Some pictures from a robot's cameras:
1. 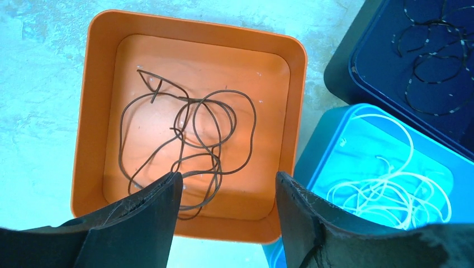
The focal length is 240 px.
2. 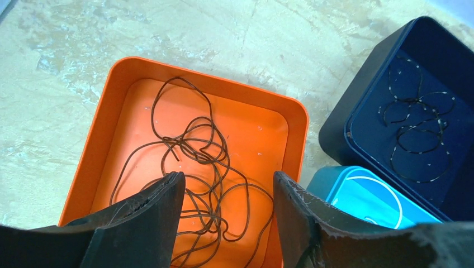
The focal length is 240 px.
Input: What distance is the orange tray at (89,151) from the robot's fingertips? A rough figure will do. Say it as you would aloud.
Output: thirteen centimetres
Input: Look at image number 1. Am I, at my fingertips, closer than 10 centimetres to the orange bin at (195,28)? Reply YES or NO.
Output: NO
